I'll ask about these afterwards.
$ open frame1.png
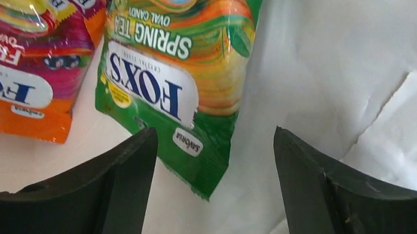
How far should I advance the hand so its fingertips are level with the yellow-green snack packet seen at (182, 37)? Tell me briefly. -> 1.6 inches from the fingertips.
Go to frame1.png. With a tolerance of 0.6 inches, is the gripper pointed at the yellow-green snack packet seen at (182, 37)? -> No
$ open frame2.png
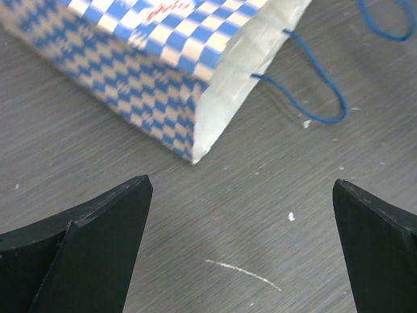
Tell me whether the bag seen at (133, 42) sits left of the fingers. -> Yes
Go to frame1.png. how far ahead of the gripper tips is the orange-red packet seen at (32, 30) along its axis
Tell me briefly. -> Roughly 3.4 inches ahead of the tips.
